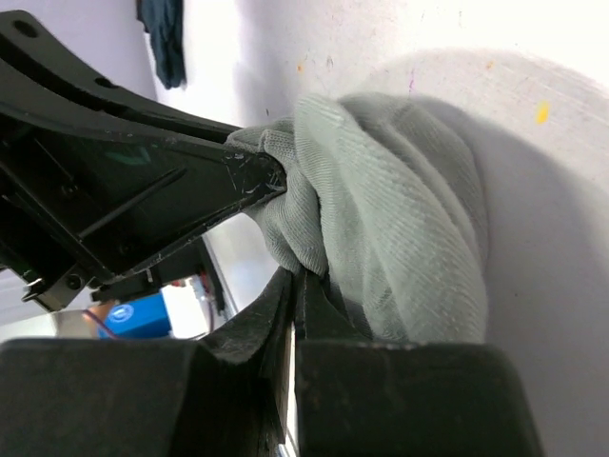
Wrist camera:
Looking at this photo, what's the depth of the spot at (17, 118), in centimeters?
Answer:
approximately 11.7cm
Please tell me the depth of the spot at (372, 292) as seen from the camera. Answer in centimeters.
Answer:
approximately 9.4cm
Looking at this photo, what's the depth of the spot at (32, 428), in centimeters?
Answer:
approximately 3.0cm
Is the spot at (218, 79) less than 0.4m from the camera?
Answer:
yes
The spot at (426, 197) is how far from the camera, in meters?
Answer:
approximately 0.072m
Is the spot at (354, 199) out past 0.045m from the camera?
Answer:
yes
